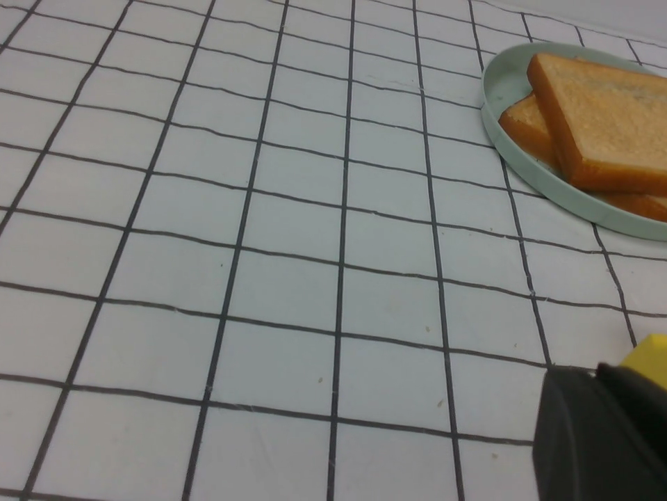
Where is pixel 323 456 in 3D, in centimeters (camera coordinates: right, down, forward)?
(-0.4, 7.3, 22.1)

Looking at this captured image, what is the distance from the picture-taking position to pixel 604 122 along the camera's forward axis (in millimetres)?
358

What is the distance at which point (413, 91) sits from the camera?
0.403m

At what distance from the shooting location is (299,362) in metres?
0.246

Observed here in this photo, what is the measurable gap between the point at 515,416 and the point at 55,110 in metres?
0.258

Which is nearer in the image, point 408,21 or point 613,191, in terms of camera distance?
point 613,191

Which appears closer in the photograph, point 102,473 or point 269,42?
point 102,473

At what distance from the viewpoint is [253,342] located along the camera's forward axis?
0.247m

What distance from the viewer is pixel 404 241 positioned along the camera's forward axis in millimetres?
306

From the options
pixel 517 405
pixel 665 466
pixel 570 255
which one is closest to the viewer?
pixel 665 466

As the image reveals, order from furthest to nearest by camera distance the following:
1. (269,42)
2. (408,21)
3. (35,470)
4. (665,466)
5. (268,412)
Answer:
(408,21) → (269,42) → (268,412) → (35,470) → (665,466)

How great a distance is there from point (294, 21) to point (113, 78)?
14.2 centimetres

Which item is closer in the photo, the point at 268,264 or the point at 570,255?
the point at 268,264

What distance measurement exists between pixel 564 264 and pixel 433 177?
8.3 centimetres

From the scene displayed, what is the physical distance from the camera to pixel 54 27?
1.191 ft

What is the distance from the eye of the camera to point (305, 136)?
1.135 feet

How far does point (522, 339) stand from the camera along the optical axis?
279 mm

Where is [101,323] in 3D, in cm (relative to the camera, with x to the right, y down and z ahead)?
(-8.7, 2.8, 23.9)

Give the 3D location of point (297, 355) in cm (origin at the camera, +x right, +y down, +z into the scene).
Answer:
(-1.4, 4.2, 24.7)

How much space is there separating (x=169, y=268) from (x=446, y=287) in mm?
125

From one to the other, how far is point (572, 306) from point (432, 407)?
101 millimetres

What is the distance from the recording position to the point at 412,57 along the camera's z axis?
1.420 ft

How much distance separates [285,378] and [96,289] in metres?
0.082
